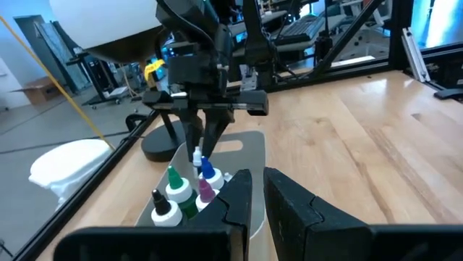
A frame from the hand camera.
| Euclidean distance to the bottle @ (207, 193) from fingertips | 0.128m |
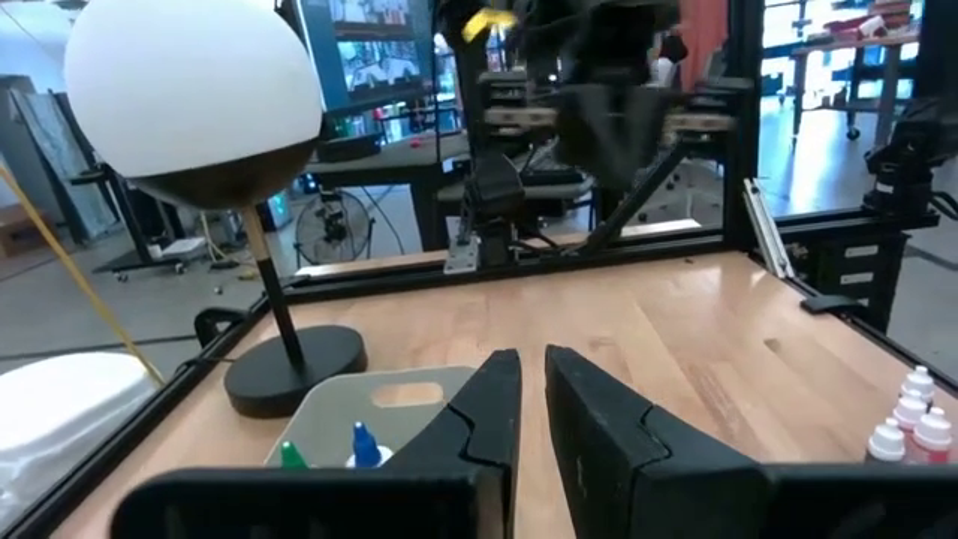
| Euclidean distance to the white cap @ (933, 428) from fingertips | 0.352m |
